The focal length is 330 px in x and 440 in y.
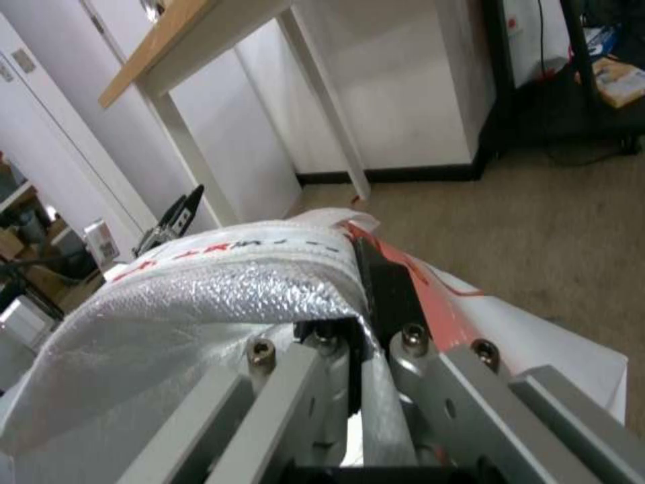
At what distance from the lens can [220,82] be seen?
1353mm

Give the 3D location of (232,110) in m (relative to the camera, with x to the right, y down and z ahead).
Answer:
(-0.392, -0.432, 1.401)

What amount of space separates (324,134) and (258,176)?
354 millimetres

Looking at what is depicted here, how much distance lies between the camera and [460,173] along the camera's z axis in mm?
1080

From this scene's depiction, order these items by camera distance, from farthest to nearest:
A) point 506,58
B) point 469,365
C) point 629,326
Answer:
point 506,58 > point 629,326 > point 469,365

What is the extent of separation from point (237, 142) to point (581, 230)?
4.049 ft

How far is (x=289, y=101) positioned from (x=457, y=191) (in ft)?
2.499

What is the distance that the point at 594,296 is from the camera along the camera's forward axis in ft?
2.208

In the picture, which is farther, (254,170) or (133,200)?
(254,170)

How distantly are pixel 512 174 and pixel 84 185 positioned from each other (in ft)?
4.286

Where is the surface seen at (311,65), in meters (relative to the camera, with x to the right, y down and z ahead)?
(-0.040, -0.455, 1.104)

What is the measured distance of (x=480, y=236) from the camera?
0.920 m

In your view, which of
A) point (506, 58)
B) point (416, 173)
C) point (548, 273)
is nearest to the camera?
point (548, 273)

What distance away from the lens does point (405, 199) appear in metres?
1.192

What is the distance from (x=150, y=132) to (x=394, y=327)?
1.343m

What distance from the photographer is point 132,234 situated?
1069 millimetres

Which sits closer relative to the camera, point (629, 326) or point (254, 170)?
point (629, 326)

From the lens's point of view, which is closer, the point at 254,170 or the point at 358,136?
the point at 358,136

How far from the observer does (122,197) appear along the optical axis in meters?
1.038

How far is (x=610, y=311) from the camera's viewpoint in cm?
64.2

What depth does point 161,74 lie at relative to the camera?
2.261ft

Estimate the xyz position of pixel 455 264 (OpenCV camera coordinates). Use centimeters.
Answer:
(37.1, 4.2, 91.1)

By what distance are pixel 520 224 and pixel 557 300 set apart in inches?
8.45
